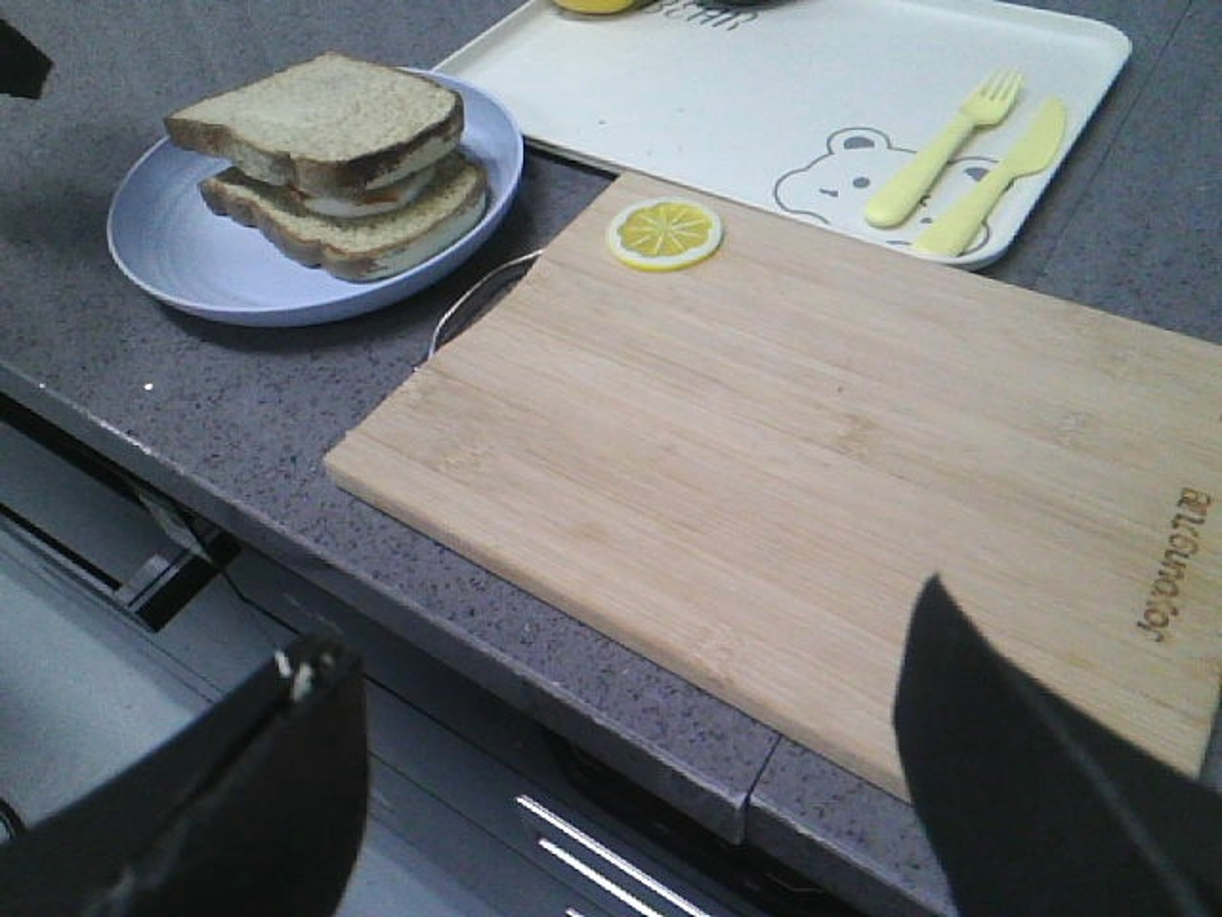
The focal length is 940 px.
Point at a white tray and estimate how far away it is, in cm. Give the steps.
Pixel: (764, 94)
Edges: (486, 32), (1068, 151)
Span in the image = √((1068 - 486)² + (151 - 32)²) = 594 px
Real span ≈ 37.8 cm
Depth = focal length · real span / span in the image = 940 · 37.8 / 594 = 59.8 cm
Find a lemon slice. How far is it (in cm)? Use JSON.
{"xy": [663, 234], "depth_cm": 47.2}
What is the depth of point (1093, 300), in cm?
44.4
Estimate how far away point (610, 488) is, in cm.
37.5
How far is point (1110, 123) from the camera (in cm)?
53.7
